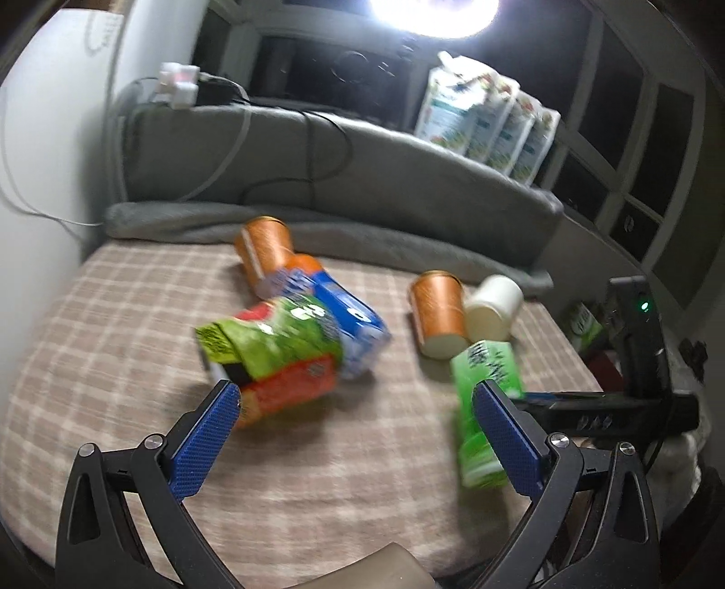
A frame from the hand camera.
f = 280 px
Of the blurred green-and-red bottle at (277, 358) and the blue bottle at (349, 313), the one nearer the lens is the blurred green-and-red bottle.
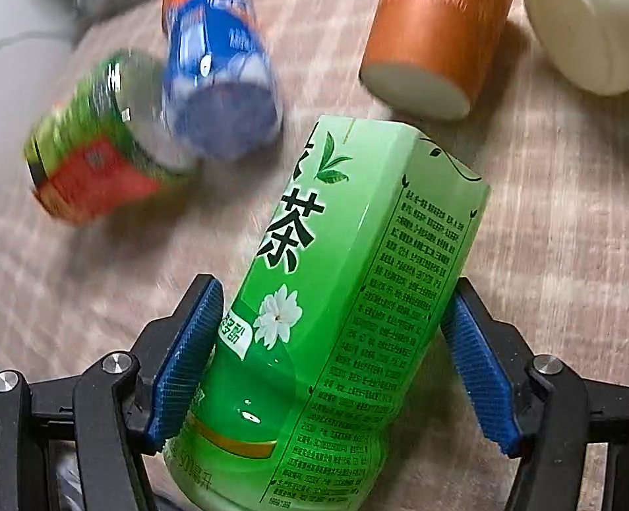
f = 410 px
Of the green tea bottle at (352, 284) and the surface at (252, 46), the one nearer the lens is the green tea bottle at (352, 284).
